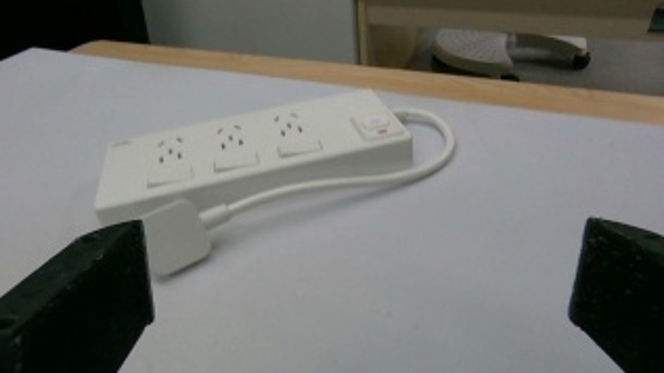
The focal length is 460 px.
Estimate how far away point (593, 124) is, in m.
0.345
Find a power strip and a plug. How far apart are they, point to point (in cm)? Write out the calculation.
Power strip: at (210, 162), depth ≈ 30.9 cm
Plug: at (176, 237), depth ≈ 25.5 cm
Difference across the image ≈ 4.8 cm
Depth difference = 30.9 - 25.5 = 5.4 cm
Distance = sqrt(difference across the image^2 + depth difference^2) = sqrt(4.8^2 + 5.4^2) = 7.2 cm
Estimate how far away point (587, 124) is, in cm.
34.6
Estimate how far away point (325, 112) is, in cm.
35.0
